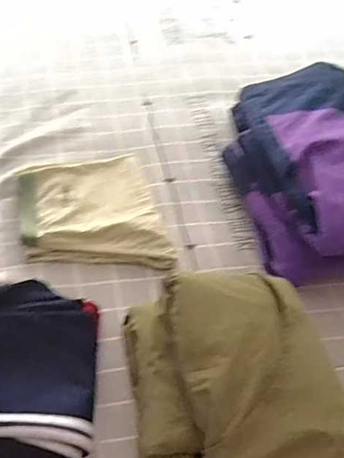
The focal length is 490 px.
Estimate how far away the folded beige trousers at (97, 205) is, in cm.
82.2
